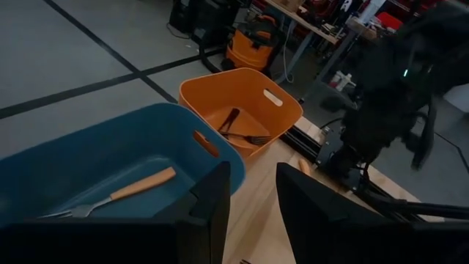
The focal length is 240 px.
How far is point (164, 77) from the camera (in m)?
2.093
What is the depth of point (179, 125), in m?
0.404
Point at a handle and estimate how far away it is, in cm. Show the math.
Location: (165, 175)
Endpoints: (112, 199), (175, 171)
Size in pixels = sqrt((175 - 112)**2 + (199 - 171)**2) = 69 px
True size ~ 10.8 cm
Distance from the camera = focal length * true size / size in pixels = 240 * 10.8 / 69 = 37.6 cm
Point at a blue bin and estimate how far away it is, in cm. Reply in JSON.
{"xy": [66, 173], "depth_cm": 30.3}
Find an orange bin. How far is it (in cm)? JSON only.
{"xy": [239, 89], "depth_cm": 61.1}
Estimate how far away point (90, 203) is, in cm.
33.9
